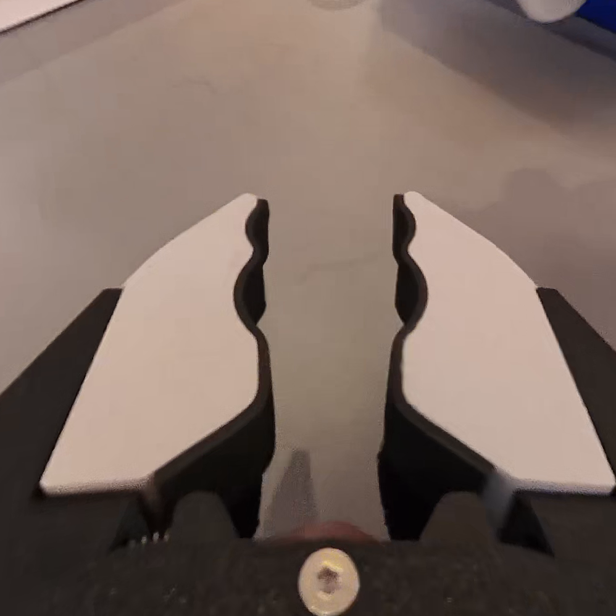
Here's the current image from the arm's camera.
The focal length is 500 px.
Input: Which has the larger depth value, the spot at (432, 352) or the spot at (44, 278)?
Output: the spot at (44, 278)
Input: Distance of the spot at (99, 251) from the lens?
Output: 264 mm
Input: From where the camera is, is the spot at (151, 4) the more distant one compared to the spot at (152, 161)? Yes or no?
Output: yes
